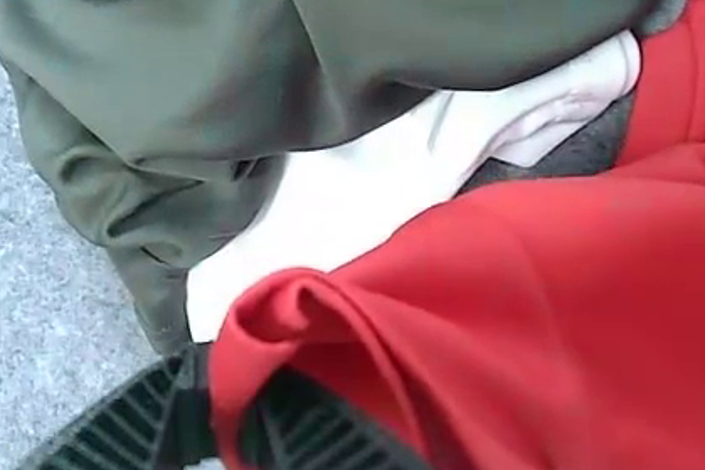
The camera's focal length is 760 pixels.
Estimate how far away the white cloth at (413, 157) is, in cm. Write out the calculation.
Physical size: about 15.8 cm
Edge pixels: (187, 281), (634, 38)
Size in the image = sqrt((634 - 187)^2 + (281 - 38)^2) = 509 px
Distance = focal length * physical size / size in the image = 760 * 15.8 / 509 = 23.6 cm
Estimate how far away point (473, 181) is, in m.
0.258
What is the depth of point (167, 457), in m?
0.110
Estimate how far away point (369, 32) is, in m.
0.204
